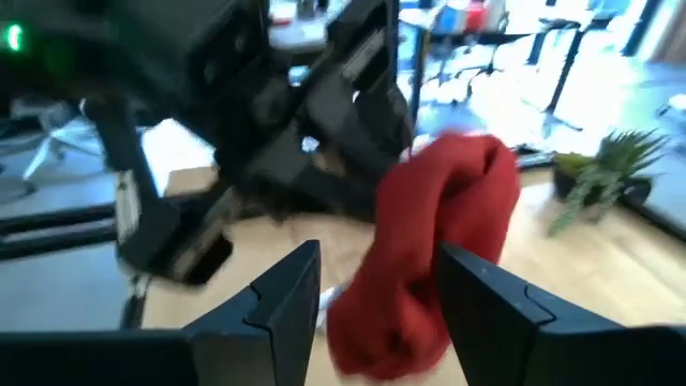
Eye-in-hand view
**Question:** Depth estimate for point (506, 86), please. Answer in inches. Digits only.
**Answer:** 146.0

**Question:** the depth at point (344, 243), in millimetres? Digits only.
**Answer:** 492

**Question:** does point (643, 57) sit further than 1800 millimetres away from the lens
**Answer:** Yes

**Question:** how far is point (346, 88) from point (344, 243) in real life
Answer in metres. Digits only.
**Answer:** 0.344

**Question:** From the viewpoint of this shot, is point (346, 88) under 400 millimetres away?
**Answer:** Yes

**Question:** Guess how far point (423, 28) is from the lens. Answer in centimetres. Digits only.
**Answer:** 240.9

